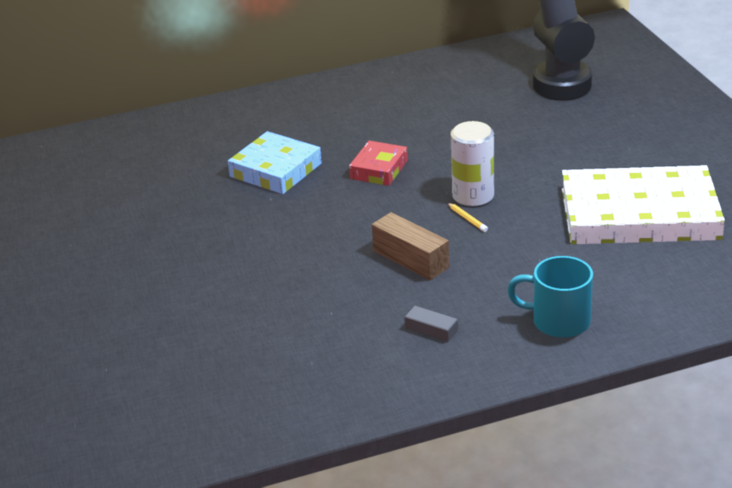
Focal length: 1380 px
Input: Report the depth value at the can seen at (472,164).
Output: 7.0 feet
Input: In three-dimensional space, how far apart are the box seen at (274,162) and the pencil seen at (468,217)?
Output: 1.1 feet
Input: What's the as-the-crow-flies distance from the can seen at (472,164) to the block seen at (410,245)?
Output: 0.6 feet
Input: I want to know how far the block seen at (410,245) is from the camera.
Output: 6.7 feet
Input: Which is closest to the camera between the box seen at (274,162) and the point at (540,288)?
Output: The point at (540,288)
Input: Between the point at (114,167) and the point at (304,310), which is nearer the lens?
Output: The point at (304,310)
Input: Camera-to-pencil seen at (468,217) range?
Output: 7.0 feet
